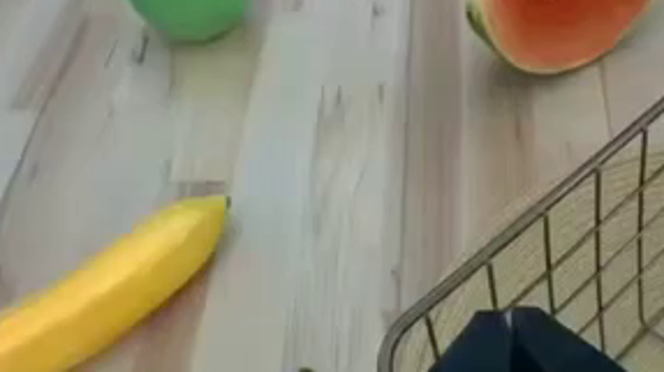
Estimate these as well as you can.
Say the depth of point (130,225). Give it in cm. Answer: I'd say 43.4 cm.
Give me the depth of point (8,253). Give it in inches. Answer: It's 17.1 in away.
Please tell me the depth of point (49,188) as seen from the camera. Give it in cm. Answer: It's roughly 45.9 cm from the lens.
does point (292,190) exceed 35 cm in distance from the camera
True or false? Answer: true
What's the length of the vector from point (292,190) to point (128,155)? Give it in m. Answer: Best guess: 0.105 m.
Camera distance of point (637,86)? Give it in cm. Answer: It's roughly 45.1 cm from the lens.
